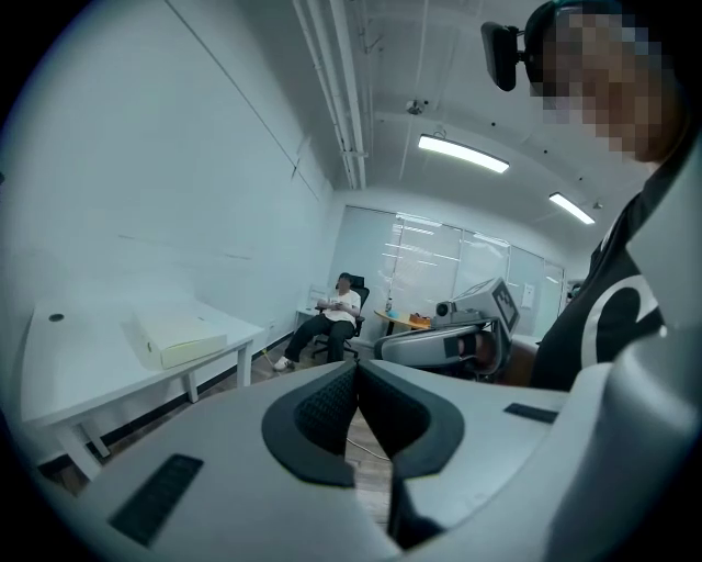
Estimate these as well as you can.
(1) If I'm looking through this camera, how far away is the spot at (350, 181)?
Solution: 265 cm
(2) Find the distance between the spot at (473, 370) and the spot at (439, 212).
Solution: 318 cm
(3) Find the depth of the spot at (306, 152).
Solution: 169 cm
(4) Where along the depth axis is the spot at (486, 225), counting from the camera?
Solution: 256 cm
